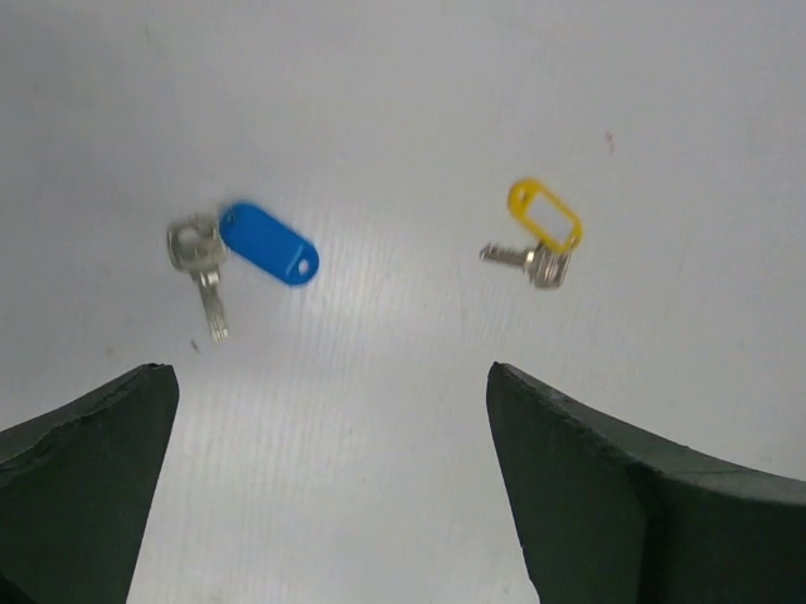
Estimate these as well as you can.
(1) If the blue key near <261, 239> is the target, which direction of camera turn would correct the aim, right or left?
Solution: left
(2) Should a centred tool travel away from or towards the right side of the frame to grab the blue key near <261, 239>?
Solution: away from
